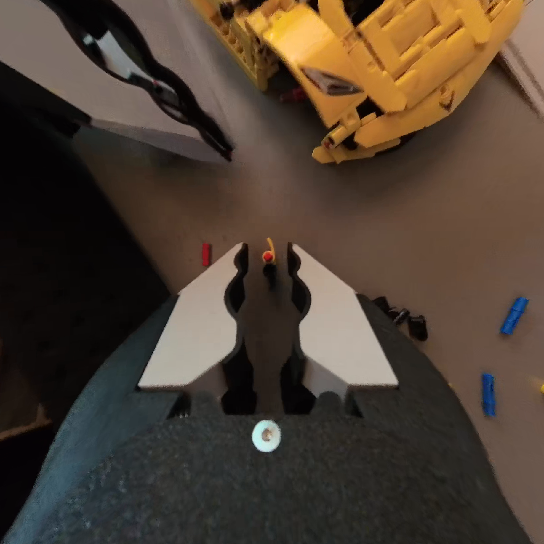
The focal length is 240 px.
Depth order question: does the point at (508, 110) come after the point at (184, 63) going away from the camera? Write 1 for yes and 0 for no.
1
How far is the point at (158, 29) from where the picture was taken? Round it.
Close to 10 centimeters.
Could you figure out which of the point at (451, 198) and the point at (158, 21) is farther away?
That would be the point at (451, 198).
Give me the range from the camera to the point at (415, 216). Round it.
About 16 centimeters.
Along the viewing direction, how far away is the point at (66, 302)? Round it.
Roughly 15 centimeters from the viewpoint.
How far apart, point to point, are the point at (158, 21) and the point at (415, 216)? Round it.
That's roughly 16 centimeters.
